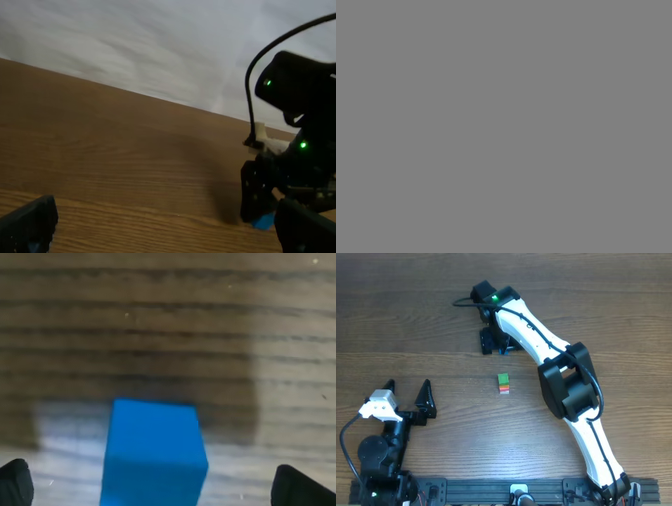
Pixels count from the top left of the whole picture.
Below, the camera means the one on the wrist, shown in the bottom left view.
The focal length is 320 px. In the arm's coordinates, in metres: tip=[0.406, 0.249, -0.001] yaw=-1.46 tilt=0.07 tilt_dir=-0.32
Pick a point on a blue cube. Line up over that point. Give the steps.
Blue cube: pixel (154, 465)
Where the gripper would land: (150, 479)
Error right in the image: about 0.001 m
Error up in the image: about 0.016 m
Image right, in the arm's axes = (cos(yaw), sin(yaw)) = (cos(-1.46), sin(-1.46)) = (0.111, -0.994)
Image up, in the arm's axes = (-sin(yaw), cos(yaw)) = (0.994, 0.111)
Move = error right * image right + error up * image up = 0.001 * (0.111, -0.994) + 0.016 * (0.994, 0.111) = (0.016, 0.001) m
New position = tip + move = (0.406, 0.249) + (0.016, 0.001) = (0.422, 0.250) m
Length of the move = sqrt(0.016^2 + 0.001^2) = 0.016 m
Lined up already (within 0.02 m)? 0.016 < 0.02, so yes
